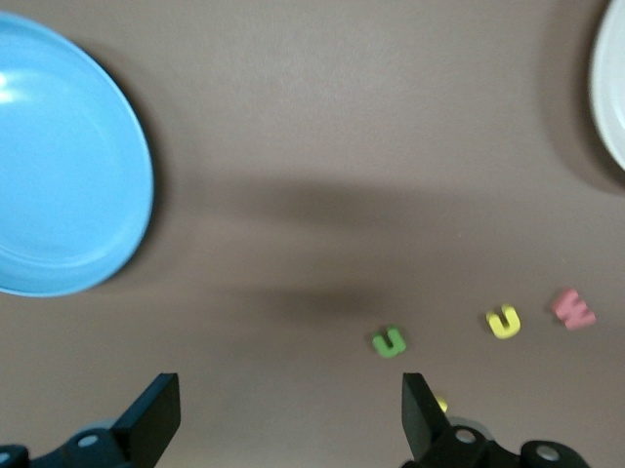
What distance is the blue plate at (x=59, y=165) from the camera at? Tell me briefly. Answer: 28.3 cm or so.
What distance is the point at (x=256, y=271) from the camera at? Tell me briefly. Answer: 31.3 cm or so.
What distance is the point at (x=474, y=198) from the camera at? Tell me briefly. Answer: 29.6 cm or so.
